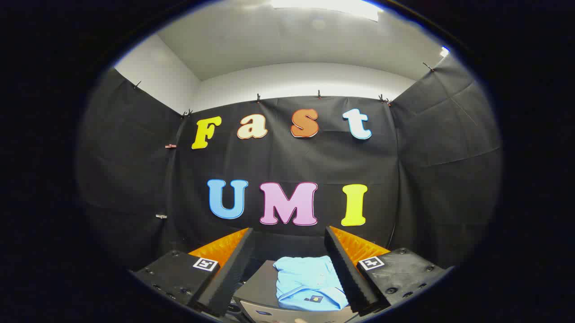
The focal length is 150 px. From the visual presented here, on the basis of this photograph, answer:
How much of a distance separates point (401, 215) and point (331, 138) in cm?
72.0

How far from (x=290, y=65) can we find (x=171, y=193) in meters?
2.19

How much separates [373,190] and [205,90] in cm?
241.0

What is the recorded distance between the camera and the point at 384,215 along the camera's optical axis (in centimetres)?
70.6

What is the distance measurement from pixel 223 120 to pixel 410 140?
141.9 cm

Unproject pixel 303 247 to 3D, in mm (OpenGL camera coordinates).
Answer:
(73, -523, -722)

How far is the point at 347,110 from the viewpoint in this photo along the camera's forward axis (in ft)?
3.16

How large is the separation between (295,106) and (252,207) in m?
0.88

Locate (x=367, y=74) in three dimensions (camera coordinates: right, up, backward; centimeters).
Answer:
(98.9, 139.0, -133.8)

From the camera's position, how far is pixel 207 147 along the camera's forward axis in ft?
3.41

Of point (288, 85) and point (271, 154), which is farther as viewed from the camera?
point (288, 85)

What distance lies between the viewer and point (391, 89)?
1.21 metres

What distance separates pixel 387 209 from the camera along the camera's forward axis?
0.71 meters

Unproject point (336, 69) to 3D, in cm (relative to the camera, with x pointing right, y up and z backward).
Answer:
(58.3, 144.1, -140.9)

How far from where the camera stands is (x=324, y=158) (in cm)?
87.9

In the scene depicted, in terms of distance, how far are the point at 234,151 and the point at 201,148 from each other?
13.43 inches

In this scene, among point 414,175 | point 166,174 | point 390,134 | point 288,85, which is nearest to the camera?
point 414,175

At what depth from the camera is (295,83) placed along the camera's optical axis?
1373 mm

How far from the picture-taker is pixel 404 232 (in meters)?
0.57

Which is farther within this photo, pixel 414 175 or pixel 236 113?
pixel 236 113

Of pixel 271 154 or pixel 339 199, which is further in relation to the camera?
pixel 271 154

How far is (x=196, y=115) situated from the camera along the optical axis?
3.948 ft

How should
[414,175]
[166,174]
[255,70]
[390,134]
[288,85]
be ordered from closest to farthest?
[414,175] → [390,134] → [166,174] → [288,85] → [255,70]
